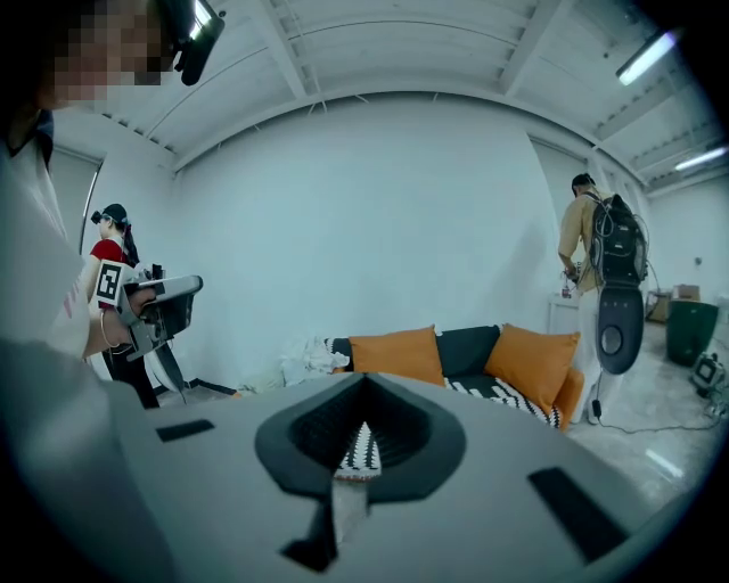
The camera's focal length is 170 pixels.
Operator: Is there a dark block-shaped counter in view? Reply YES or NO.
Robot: NO
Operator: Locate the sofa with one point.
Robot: (465, 355)
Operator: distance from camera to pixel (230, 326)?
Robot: Somewhere near 1.218 m.
